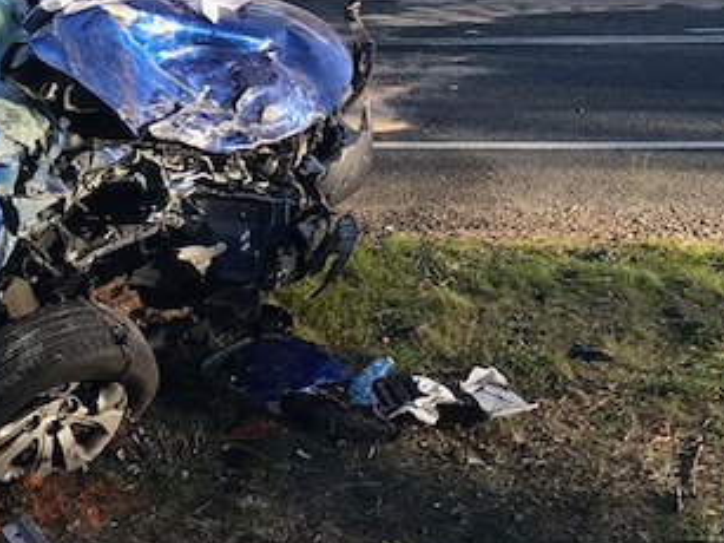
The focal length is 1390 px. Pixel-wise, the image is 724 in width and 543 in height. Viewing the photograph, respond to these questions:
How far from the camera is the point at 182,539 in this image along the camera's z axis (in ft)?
11.8

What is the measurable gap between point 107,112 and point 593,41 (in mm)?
7026

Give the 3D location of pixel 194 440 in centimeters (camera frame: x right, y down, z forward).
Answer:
(-49, 48, 410)

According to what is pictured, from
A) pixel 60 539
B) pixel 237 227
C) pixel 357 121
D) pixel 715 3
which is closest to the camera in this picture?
pixel 60 539

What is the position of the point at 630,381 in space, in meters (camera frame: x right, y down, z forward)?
(0.84, 0.34, 4.44)

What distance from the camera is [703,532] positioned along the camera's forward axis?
3.60m

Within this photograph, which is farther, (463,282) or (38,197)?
(463,282)

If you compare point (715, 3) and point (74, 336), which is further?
point (715, 3)

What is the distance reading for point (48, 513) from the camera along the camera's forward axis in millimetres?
3738

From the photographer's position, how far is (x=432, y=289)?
5164mm

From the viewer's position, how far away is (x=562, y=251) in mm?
5643

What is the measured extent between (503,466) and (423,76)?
5.64 metres

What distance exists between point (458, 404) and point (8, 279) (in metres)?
1.35

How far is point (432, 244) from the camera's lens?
5687 mm

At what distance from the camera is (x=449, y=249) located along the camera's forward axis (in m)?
5.62

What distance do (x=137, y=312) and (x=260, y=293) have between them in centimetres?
44

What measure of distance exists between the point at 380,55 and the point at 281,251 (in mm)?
5905

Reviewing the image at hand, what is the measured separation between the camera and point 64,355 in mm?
3686

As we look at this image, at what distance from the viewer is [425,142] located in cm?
755

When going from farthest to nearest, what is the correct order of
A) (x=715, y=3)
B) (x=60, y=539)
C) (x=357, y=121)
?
1. (x=715, y=3)
2. (x=357, y=121)
3. (x=60, y=539)

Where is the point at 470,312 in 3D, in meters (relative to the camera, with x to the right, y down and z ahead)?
(0.38, 0.14, 4.96)

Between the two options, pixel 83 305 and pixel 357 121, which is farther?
pixel 357 121

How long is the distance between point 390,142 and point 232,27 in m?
2.91
